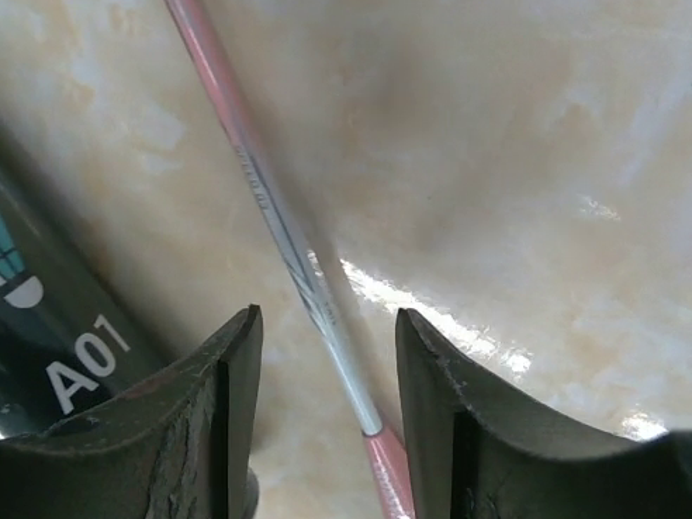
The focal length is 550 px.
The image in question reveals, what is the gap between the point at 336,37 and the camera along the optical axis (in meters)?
0.137

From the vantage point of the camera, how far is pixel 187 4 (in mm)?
140

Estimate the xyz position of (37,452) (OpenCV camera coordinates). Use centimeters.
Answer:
(-2.3, 1.4, 4.0)

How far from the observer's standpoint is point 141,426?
0.073 metres

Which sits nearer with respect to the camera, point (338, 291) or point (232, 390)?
point (232, 390)

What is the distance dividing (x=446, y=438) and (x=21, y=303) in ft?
0.421

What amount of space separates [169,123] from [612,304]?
13.9 cm

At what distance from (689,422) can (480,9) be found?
141mm

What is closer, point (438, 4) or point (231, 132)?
point (438, 4)

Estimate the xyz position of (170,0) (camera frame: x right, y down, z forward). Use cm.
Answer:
(-4.6, -6.7, 14.1)

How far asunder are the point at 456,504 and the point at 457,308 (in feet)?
0.321

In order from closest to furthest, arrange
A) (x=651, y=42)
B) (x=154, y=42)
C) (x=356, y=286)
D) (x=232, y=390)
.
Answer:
(x=232, y=390)
(x=651, y=42)
(x=154, y=42)
(x=356, y=286)

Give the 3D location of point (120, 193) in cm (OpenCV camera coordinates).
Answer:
(-7.3, -2.2, 17.8)

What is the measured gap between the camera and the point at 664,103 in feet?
0.420

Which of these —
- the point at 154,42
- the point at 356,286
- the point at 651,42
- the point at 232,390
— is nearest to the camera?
the point at 232,390

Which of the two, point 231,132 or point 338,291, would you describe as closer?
point 231,132

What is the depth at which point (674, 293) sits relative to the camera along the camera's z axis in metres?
0.151

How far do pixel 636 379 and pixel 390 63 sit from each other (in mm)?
120

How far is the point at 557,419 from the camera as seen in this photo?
0.079 meters

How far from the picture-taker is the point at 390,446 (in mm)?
191

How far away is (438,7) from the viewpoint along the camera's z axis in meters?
0.129

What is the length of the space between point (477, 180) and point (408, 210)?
2.1cm

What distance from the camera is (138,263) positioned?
0.626ft
